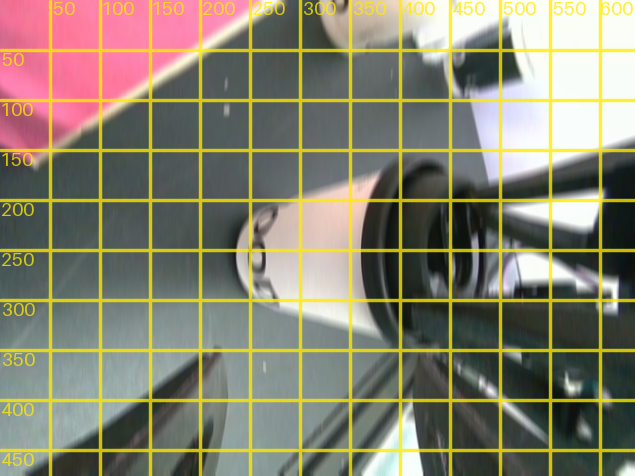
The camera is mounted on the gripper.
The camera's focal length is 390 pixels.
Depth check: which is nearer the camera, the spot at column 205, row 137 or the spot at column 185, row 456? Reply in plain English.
When the spot at column 205, row 137 and the spot at column 185, row 456 are compared by distance to the camera, the closer is the spot at column 185, row 456.

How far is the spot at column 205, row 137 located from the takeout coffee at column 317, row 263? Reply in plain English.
The spot at column 205, row 137 and the takeout coffee at column 317, row 263 sit about 113 millimetres from each other.

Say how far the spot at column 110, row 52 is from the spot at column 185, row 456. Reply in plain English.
The actual distance between the spot at column 110, row 52 and the spot at column 185, row 456 is close to 93 millimetres.

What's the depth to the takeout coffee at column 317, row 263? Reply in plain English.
Measured from the camera, the takeout coffee at column 317, row 263 is 173 millimetres away.

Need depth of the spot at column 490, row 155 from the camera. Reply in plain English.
The range from the camera to the spot at column 490, row 155 is 671 millimetres.

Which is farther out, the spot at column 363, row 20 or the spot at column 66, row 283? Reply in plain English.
Of the two, the spot at column 363, row 20 and the spot at column 66, row 283, the farther is the spot at column 363, row 20.

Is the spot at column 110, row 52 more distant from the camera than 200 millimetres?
nope

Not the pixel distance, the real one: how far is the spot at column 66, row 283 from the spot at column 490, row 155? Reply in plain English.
Taking depth into account, the spot at column 66, row 283 and the spot at column 490, row 155 are 669 millimetres apart.

